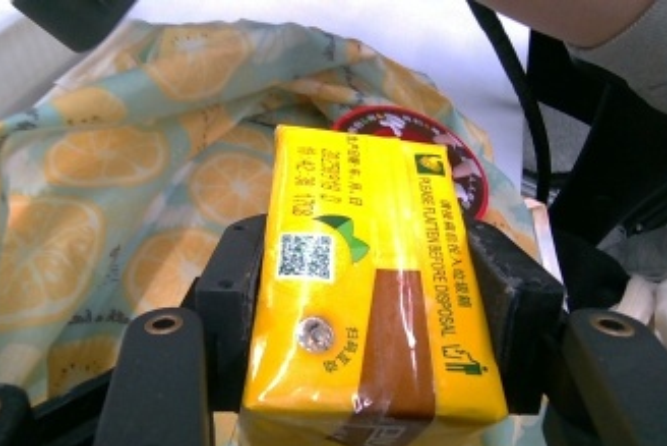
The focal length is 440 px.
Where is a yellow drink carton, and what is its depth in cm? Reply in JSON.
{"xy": [375, 385], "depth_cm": 7.0}
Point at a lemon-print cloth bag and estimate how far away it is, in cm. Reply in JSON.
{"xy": [59, 241], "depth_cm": 14.0}
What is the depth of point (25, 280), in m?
0.13
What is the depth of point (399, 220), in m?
0.09
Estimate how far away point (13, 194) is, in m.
0.14
